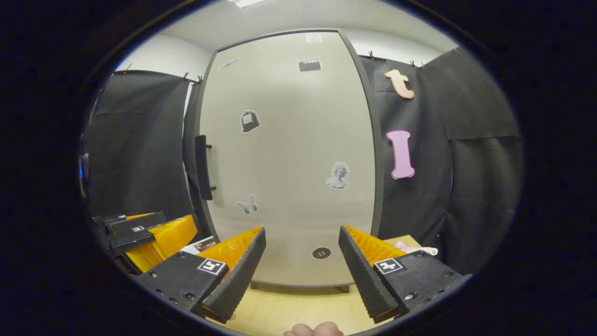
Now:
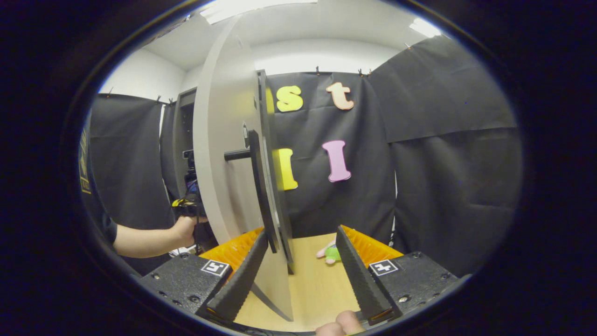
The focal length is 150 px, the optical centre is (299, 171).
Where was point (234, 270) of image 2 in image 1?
on the gripper
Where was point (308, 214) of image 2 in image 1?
hidden
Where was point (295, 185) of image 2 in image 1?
hidden
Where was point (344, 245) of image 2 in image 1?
on the gripper
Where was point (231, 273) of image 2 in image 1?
on the gripper
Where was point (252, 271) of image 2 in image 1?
on the gripper
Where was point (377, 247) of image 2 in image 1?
on the gripper
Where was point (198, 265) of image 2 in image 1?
on the gripper
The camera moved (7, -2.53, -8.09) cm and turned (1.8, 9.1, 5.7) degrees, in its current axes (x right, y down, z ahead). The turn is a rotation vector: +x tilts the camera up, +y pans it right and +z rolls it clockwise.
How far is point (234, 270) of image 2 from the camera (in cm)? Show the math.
In image 1: it moves with the camera, so can't triangulate
Depth: about 6.9 cm
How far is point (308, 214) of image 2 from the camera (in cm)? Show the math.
In image 1: hidden, so can't triangulate
Depth: about 76.6 cm
